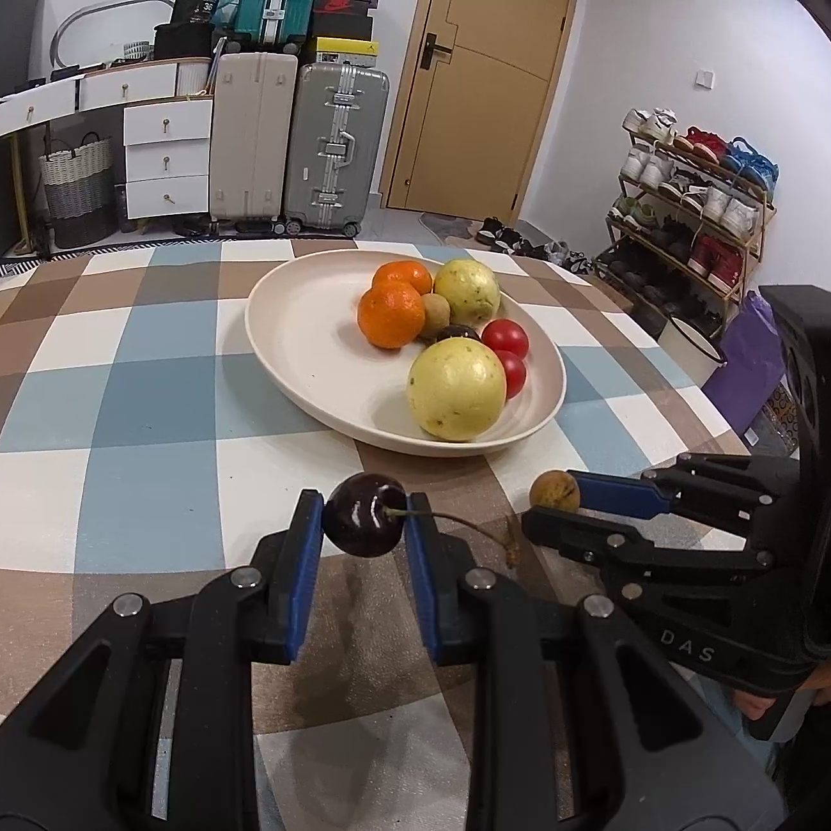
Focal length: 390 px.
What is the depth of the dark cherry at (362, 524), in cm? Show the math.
True size ≈ 2.9 cm
Edge pixels: (356, 556), (372, 473)
Size in the image = sqrt((372 - 356)^2 + (556 - 473)^2) = 85 px
Distance from the camera = focal length * true size / size in the image = 390 * 2.9 / 85 = 13.3 cm
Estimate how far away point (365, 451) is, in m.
0.225
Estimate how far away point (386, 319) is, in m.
0.265
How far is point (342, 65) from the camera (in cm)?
143.7
